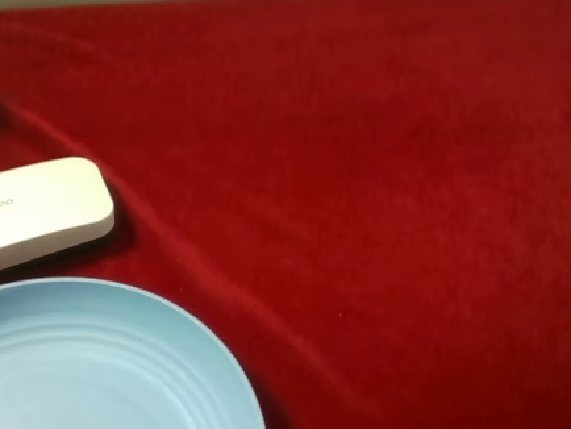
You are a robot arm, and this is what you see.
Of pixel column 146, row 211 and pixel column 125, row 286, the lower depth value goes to pixel column 125, row 286.
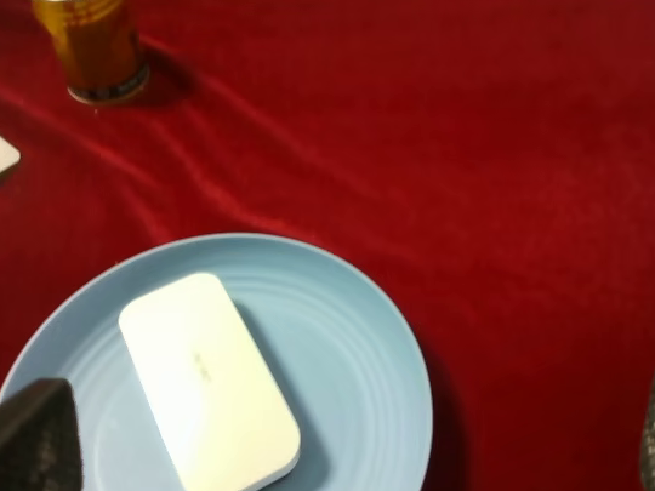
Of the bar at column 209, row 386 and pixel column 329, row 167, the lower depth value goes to the bar at column 209, row 386.
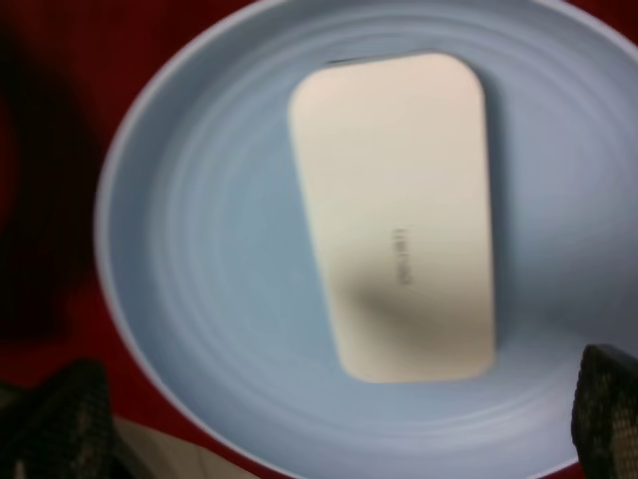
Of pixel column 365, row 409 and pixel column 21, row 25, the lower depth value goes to pixel column 21, row 25.
